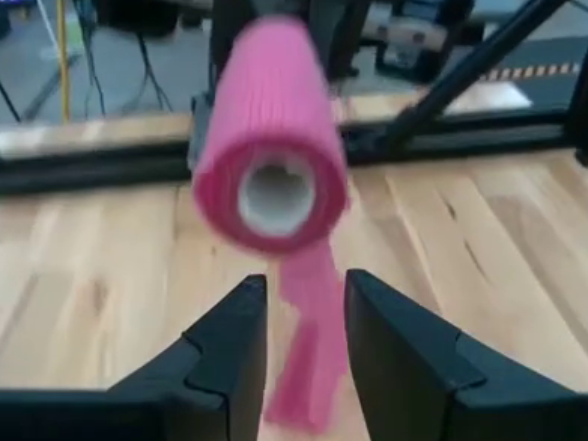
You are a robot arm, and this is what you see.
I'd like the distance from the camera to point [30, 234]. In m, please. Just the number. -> 0.487
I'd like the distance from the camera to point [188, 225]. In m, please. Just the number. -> 0.488
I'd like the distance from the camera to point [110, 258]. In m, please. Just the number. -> 0.455
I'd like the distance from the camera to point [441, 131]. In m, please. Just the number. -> 0.576
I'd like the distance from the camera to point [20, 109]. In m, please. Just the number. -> 2.813
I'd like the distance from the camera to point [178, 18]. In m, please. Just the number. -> 0.245
